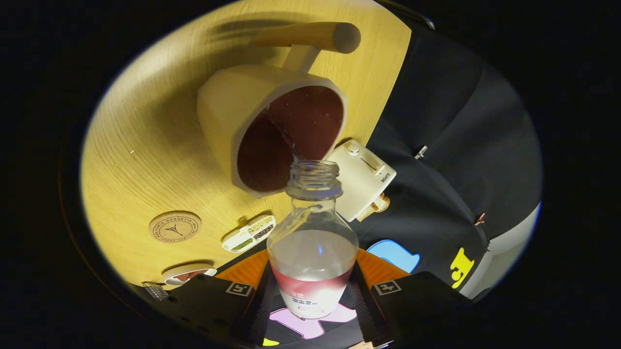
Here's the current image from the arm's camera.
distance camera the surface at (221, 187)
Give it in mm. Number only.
210
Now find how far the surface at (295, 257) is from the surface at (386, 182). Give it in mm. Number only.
298
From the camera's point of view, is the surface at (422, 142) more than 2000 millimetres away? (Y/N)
N.
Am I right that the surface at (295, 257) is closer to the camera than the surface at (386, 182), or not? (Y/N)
Y.
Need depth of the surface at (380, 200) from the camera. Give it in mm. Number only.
411
